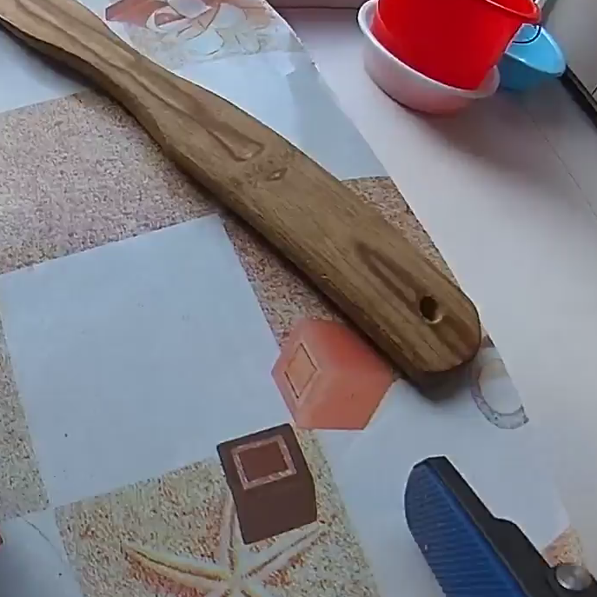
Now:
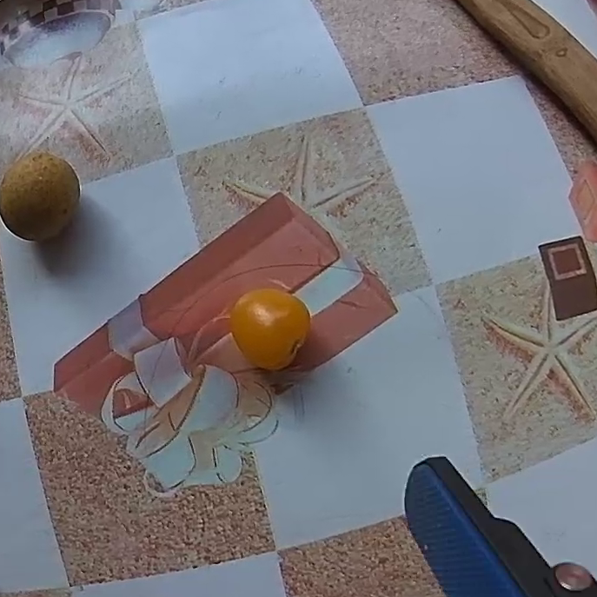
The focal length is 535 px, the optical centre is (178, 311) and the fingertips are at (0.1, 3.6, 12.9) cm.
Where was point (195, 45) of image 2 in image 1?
out of view
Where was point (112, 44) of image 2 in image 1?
out of view
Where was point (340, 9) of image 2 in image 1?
out of view
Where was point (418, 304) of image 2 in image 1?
[30, 533]
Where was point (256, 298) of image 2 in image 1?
out of view
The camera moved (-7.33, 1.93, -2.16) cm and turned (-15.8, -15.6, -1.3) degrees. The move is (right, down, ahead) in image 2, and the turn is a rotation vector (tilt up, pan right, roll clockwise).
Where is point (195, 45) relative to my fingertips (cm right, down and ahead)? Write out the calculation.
Same point in image 1: out of view, so can't triangulate
Depth ≈ 17.6 cm
Right of the camera ≈ 0.6 cm
Down from the camera ≈ -9.6 cm
Offset = (right, down, depth) - fingertips = (0.6, -9.6, 17.6) - (0.1, 3.6, 12.9) = (0.5, -13.2, 4.7) cm
Between the fingers? no
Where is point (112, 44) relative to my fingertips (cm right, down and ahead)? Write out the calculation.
Same point in image 1: out of view, so can't triangulate
Depth ≈ 18.3 cm
Right of the camera ≈ -2.5 cm
Down from the camera ≈ -10.1 cm
Offset = (right, down, depth) - fingertips = (-2.5, -10.1, 18.3) - (0.1, 3.6, 12.9) = (-2.6, -13.7, 5.4) cm
Between the fingers? no
